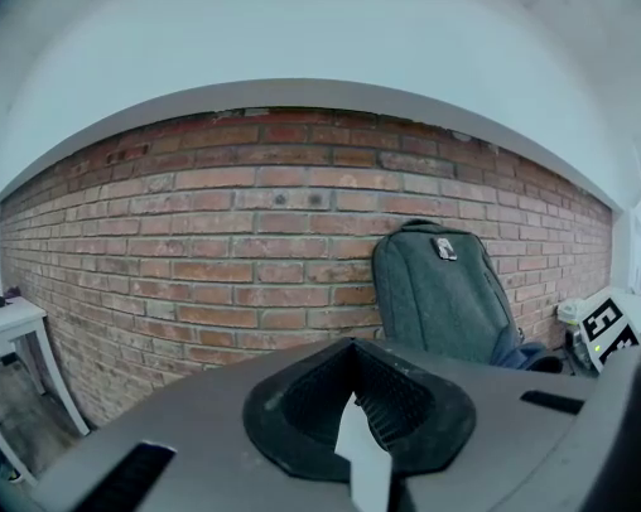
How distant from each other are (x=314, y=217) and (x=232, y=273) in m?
0.243

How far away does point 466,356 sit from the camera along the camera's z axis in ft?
0.683

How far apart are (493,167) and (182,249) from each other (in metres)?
0.977

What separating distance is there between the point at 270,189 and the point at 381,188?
0.907 ft

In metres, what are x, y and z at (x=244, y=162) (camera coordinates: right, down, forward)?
(-0.197, -0.233, 0.438)

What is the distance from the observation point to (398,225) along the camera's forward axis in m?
0.453

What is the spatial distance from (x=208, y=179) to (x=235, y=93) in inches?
8.52

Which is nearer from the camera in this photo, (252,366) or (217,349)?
(252,366)

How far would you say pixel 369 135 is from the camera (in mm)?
434

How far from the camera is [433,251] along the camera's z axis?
0.351 metres

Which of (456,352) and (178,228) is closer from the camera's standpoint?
(456,352)

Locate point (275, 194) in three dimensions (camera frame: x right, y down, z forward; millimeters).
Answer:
(-110, -147, 445)

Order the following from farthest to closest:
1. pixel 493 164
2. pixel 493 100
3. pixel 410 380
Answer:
pixel 493 164
pixel 493 100
pixel 410 380

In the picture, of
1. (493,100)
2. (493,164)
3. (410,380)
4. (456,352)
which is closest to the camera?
(410,380)

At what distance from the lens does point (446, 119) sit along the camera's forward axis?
352mm

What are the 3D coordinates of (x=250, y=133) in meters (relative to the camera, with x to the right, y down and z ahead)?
(-0.189, -0.315, 0.431)

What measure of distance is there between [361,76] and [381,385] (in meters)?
0.475

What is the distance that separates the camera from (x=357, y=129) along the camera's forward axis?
0.432m

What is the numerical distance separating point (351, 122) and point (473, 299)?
19.65 inches

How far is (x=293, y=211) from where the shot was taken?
449 millimetres

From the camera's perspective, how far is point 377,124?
0.430m

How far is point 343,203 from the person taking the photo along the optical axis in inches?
17.65

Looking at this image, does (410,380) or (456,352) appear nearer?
(410,380)
